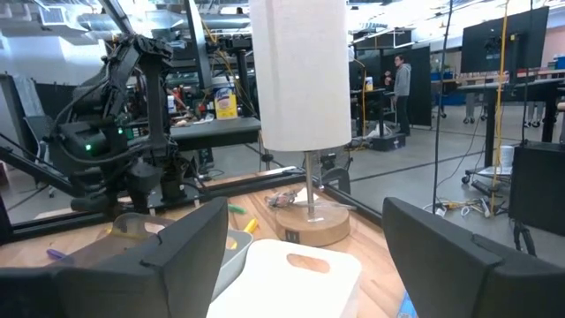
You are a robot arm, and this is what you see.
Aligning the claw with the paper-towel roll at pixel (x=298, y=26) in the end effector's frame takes 1 in right and 4 in up.
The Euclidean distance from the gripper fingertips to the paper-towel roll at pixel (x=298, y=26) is 14 in.
